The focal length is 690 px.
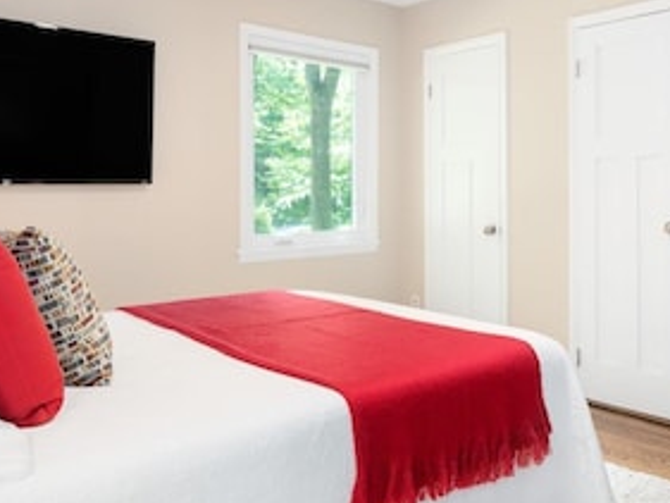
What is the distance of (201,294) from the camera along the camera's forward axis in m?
4.00

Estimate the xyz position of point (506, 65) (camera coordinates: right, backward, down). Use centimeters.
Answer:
(104, -395, -111)

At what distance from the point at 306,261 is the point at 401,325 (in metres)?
2.19

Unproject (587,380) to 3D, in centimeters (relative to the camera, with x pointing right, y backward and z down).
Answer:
(141, -369, 71)

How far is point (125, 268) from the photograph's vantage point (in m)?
3.75

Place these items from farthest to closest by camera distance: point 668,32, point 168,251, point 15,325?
point 168,251 > point 668,32 > point 15,325

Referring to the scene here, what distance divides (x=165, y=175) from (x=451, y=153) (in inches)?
67.8

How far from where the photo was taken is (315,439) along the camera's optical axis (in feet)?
4.88

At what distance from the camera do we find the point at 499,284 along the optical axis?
4.14m

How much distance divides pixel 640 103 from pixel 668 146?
276 millimetres

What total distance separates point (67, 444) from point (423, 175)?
3.53 meters

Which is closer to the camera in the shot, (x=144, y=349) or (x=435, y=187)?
(x=144, y=349)

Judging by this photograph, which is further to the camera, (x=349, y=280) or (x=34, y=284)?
(x=349, y=280)

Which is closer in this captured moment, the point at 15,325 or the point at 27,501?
the point at 27,501

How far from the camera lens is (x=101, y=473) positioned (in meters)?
1.29

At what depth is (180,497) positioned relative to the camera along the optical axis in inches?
52.5

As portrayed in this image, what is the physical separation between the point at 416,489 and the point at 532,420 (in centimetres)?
41

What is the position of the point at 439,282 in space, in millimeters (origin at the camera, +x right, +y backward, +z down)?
(725, -4574, 197)

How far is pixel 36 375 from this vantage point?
4.94ft

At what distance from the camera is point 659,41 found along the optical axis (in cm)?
314

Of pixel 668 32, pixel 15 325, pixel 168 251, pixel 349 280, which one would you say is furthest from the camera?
pixel 349 280

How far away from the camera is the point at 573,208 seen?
12.0 feet

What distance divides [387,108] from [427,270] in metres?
1.14
